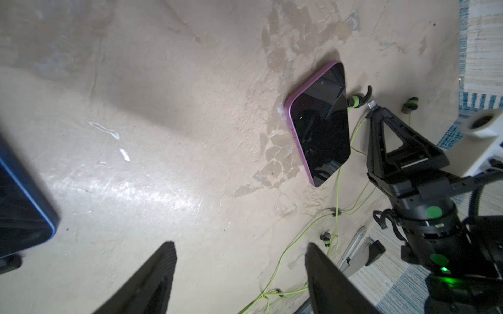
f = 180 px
Which gripper-frame move puts the fingers right at the purple-edged phone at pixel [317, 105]?
Answer:
right 7.4cm, up 4.8cm, forward 11.6cm
